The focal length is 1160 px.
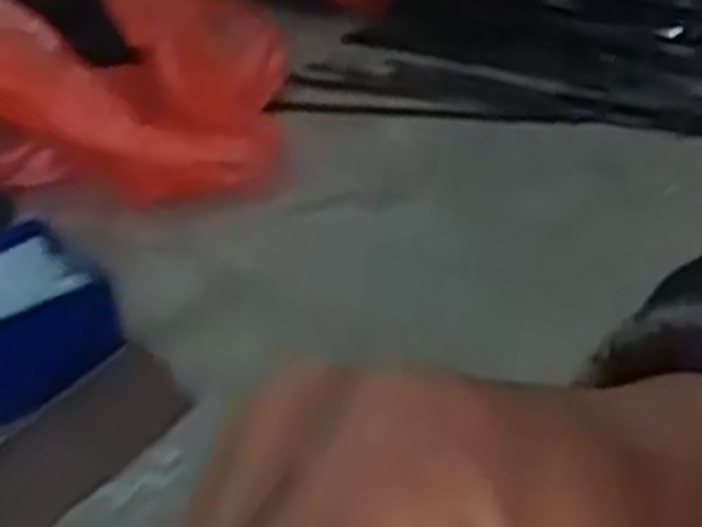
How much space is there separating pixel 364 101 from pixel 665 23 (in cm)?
21.5

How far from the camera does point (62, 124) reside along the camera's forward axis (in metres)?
0.661

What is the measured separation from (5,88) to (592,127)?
33.9 cm

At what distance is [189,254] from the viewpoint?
589 millimetres

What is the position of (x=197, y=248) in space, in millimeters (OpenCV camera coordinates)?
(-77, -8, 592)

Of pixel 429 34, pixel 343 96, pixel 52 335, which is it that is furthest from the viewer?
pixel 429 34

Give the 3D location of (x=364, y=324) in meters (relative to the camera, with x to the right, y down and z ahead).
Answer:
(0.006, 0.028, 0.525)

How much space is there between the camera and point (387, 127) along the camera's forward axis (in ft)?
2.427

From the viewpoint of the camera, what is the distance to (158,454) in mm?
452

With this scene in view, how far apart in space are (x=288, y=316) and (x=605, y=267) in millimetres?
157

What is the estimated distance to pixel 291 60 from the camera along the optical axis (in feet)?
2.759

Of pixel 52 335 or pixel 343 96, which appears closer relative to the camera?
pixel 52 335

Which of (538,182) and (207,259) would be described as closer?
(207,259)

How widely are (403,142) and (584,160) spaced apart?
0.116m

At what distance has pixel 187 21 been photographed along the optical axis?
72.6cm

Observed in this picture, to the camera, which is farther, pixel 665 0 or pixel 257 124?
pixel 665 0

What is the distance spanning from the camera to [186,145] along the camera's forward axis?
0.665 m

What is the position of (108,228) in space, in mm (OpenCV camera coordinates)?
(-129, -18, 628)

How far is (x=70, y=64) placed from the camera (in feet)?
2.173

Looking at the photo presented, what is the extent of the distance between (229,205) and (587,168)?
0.696 feet

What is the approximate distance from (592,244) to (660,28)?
0.279 m

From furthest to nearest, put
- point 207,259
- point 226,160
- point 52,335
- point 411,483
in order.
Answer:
point 226,160
point 207,259
point 52,335
point 411,483

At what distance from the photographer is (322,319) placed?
0.524 metres
